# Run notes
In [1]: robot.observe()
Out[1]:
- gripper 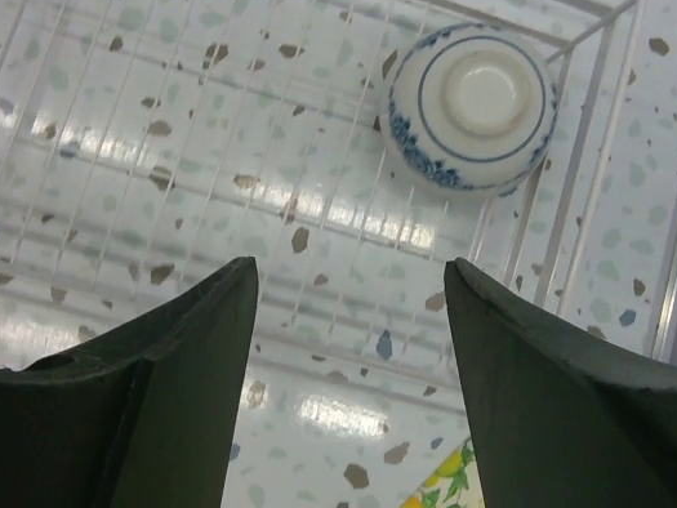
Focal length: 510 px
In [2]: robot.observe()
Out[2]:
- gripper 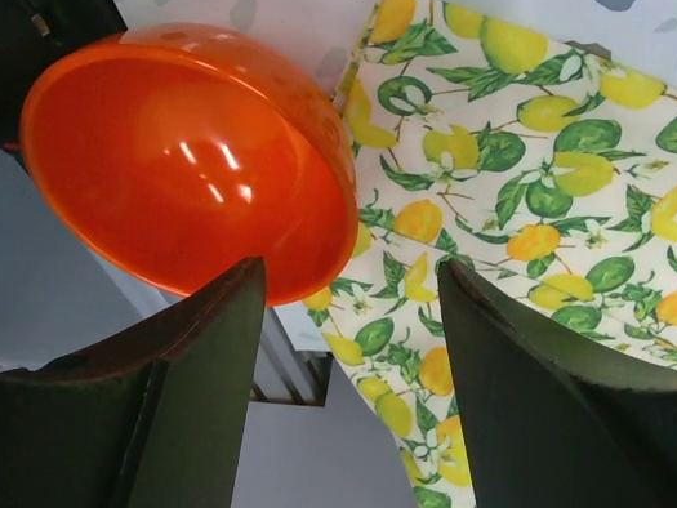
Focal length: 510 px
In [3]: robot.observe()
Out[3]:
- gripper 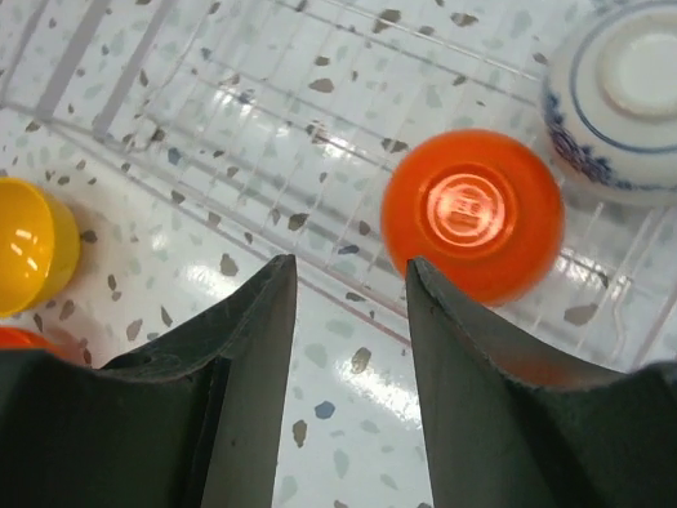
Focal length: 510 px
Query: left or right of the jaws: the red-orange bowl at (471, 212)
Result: right
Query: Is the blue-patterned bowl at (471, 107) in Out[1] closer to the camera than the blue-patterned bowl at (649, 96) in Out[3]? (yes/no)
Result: no
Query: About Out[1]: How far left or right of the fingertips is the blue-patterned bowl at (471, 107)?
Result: 0.069 metres right
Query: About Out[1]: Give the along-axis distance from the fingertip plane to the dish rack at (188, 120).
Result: roughly 0.215 metres
